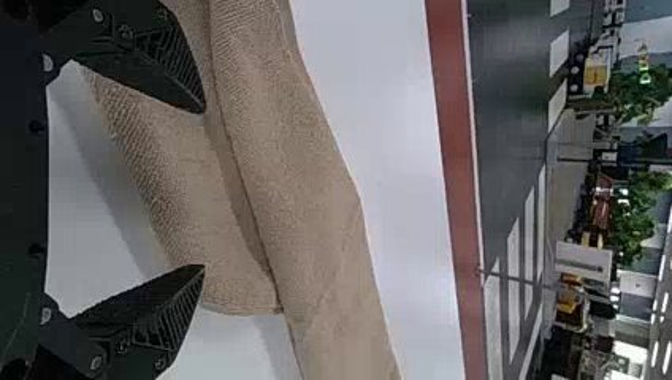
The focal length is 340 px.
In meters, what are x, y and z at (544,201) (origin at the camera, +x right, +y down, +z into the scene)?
(3.641, 0.234, 5.963)

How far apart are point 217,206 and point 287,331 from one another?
0.140 m

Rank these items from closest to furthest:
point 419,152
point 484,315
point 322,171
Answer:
point 322,171, point 419,152, point 484,315

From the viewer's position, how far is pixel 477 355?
3.696m

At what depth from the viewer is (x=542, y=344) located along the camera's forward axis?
719.7 centimetres

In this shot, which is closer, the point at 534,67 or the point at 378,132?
the point at 378,132

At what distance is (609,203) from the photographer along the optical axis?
957.6 centimetres

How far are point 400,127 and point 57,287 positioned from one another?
36.0cm

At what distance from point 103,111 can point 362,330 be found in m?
0.295

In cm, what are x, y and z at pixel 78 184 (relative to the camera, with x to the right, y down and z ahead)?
(-13.6, -0.2, 17.9)

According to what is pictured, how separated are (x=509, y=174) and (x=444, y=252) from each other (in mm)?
3974

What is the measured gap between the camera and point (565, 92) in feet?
22.645

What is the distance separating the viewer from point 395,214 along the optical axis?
437 mm

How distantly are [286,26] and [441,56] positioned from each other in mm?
2392

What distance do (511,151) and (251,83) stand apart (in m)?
4.354

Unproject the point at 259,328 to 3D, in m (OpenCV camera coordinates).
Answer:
(-0.063, 0.115, 0.281)

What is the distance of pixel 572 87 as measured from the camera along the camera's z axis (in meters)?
7.163

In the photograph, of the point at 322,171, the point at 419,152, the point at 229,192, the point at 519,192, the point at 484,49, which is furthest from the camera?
the point at 519,192

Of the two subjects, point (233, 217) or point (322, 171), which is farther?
point (322, 171)

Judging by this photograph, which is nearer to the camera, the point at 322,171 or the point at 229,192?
the point at 229,192

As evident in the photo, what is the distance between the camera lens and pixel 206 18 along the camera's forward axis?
0.217 meters

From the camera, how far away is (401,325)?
0.479 metres

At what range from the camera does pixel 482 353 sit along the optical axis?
3.833 m
